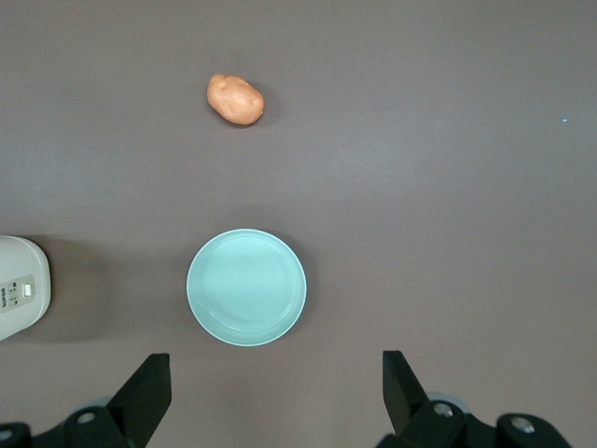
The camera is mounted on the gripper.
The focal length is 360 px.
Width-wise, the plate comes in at 20 cm.
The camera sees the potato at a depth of 55 cm.
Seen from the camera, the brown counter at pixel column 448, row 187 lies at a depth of 61 cm.
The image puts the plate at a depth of 62 cm.
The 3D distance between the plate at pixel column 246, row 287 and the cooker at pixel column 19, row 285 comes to 34 cm.
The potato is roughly 9 cm across.
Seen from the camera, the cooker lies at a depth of 54 cm.
